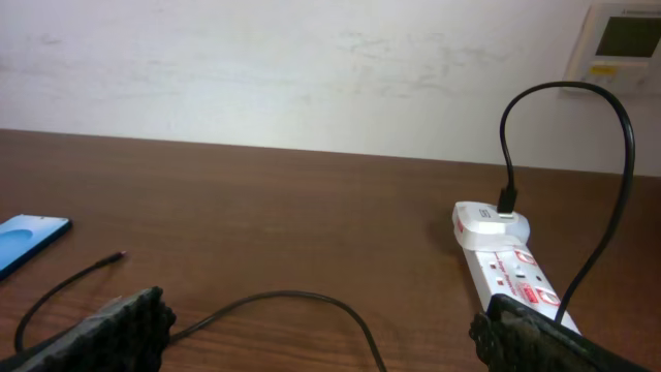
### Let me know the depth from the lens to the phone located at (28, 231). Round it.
38 cm

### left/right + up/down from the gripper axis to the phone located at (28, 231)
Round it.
34 cm left, 13 cm down

